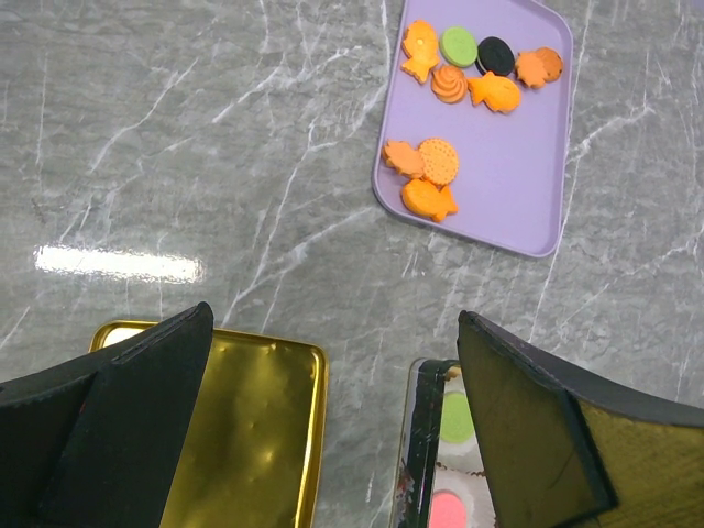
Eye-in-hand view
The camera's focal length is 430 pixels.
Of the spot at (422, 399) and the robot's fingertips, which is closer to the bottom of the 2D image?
the spot at (422, 399)
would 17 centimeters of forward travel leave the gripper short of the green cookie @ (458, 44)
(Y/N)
Y
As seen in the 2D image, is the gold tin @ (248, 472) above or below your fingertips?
below
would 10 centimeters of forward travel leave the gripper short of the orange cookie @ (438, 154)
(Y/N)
Y
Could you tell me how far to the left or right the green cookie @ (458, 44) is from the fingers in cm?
right 11.5 centimeters
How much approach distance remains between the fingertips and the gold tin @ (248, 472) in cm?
0.5 centimeters
